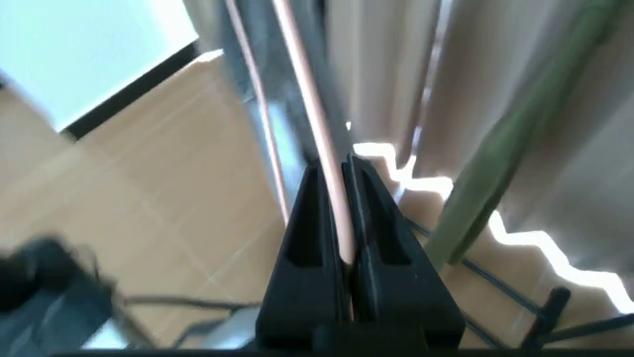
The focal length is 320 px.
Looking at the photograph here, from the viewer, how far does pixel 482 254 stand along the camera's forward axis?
104.5 centimetres

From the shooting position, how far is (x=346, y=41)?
93.2 cm

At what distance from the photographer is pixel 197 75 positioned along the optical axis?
161.6 cm

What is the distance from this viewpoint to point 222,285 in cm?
113.1

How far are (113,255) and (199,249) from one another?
369mm

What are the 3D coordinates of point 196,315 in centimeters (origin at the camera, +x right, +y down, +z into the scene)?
(-41.1, 47.1, 110.6)

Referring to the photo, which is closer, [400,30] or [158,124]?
[400,30]

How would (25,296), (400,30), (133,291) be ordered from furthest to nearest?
(133,291) → (400,30) → (25,296)

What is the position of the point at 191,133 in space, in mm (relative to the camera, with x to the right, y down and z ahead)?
(-565, -211, 1465)

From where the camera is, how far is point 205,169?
136.8 centimetres

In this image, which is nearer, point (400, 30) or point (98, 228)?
point (400, 30)

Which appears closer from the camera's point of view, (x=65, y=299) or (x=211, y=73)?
(x=65, y=299)

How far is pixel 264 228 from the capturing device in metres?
1.207

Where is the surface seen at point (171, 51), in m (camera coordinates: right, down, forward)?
(-0.789, -0.707, 1.755)

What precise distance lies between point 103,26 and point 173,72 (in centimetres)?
36.0

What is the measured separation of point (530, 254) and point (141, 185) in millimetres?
1508

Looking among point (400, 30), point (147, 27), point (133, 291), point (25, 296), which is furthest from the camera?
point (147, 27)

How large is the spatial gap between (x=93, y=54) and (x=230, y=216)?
3.636ft

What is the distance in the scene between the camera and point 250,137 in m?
1.399

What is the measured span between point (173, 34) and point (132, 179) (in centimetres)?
82.4

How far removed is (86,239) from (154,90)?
776mm

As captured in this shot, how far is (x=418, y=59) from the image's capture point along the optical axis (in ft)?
2.727

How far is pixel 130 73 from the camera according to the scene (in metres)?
1.722
